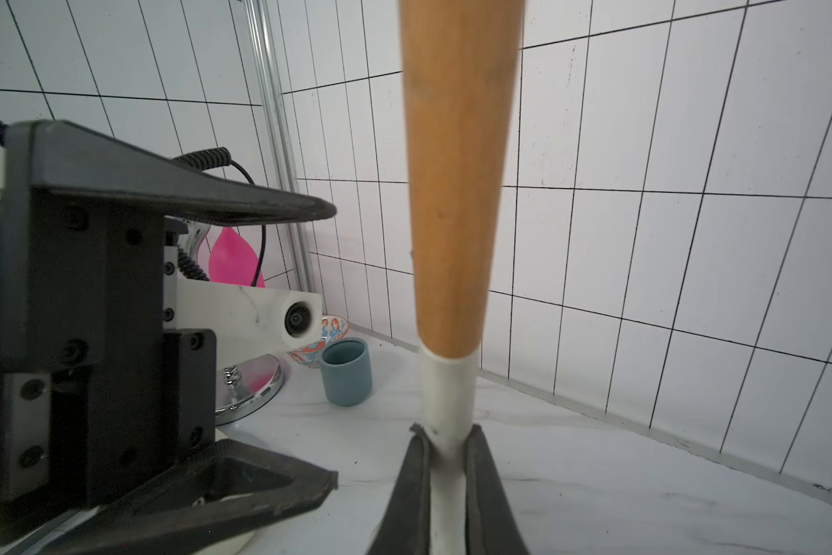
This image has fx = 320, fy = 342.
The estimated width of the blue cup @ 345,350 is 2.8 inches.
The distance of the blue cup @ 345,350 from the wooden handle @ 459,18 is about 21.0 inches.
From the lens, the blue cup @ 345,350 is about 20.6 inches away.
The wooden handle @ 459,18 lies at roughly 1.5 inches from the camera.
